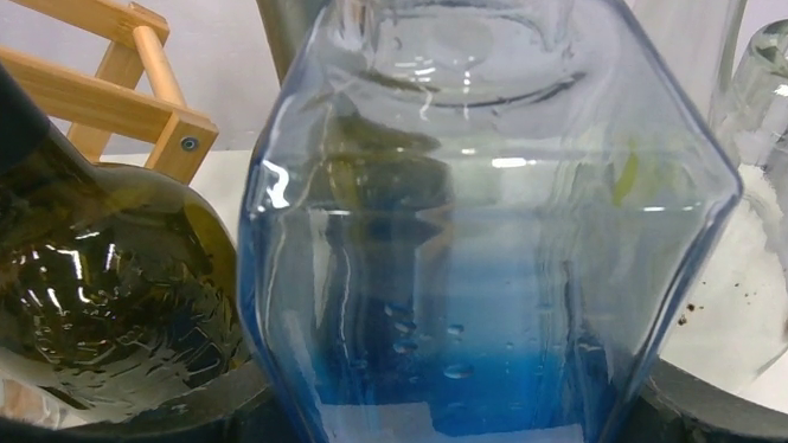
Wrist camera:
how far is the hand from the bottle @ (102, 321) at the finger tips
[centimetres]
10.0 cm
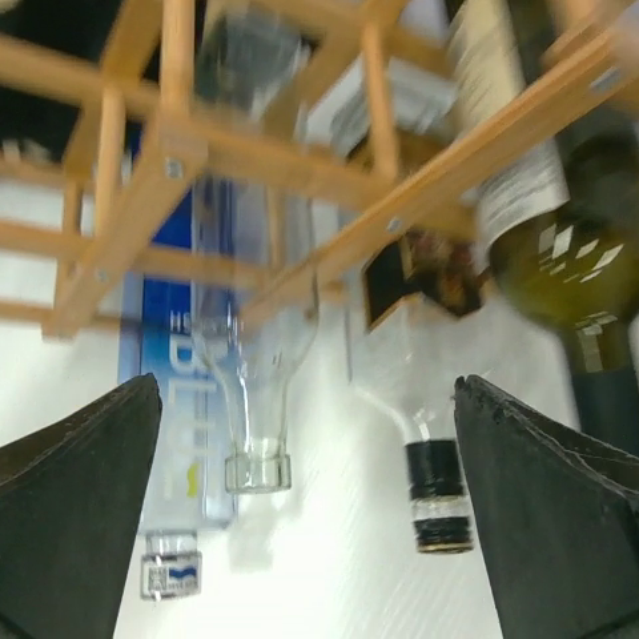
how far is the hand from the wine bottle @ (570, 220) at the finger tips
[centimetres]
13.0 cm
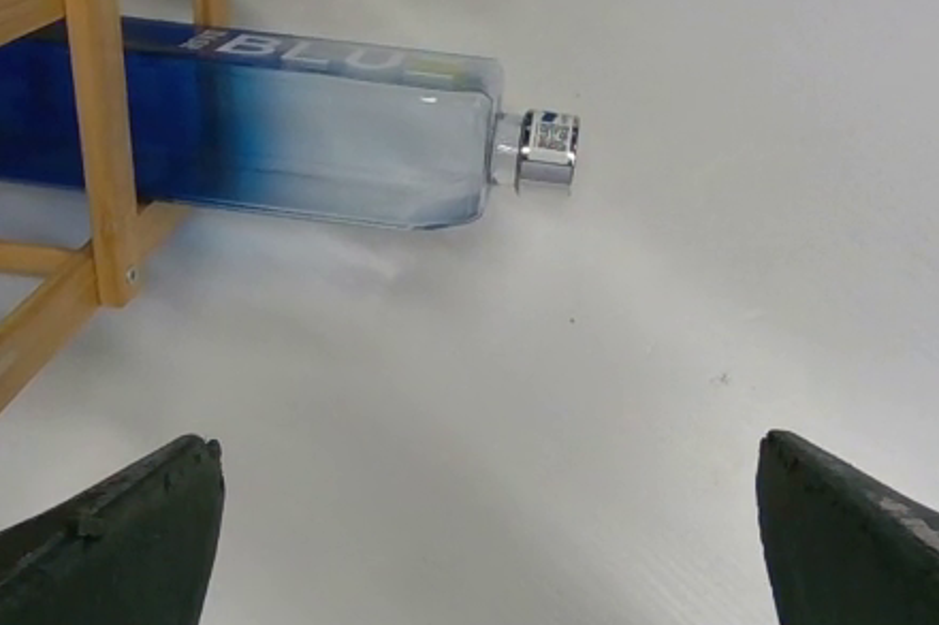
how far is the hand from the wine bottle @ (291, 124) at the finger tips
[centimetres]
23.8 cm
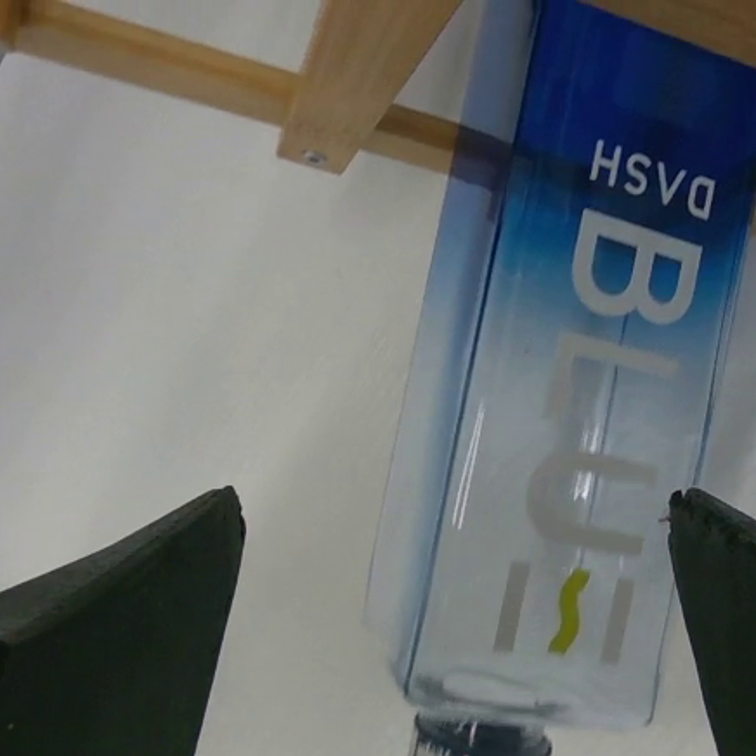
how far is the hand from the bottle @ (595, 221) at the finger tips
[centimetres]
6.4 cm
